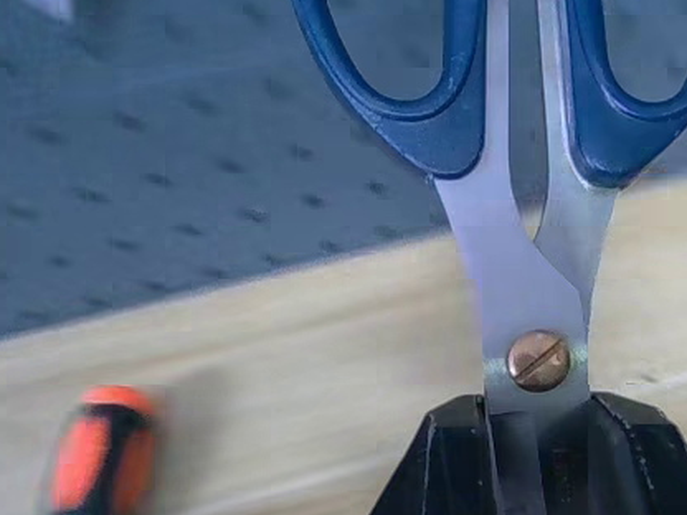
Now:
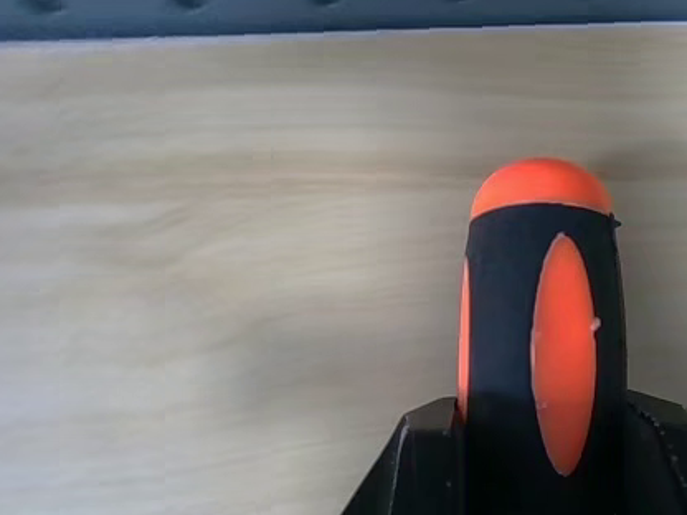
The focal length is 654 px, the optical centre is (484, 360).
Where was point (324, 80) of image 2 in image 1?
[130, 331]
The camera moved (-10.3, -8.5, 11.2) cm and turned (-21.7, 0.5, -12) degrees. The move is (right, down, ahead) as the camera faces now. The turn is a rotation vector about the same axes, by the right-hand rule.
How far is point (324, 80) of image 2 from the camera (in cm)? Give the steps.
In image 1: (130, 331)
Lens distortion: small
Corrected for the turn = (130, 331) rotated by (21.7, -0.5, 12) degrees = (123, -21)
Parallax in x = 123 - 324 = -201 px
Pixels from centre = 123 - 484 = -361 px
Depth = (focal length × move right - pixels from centre × move ahead) / parallax = (654 × (-10.3) - (-361) × 11.2) / (-201) = (-6736.2 - (-4043.2)) / (-201) = -2693 / (-201) = 13.4 cm
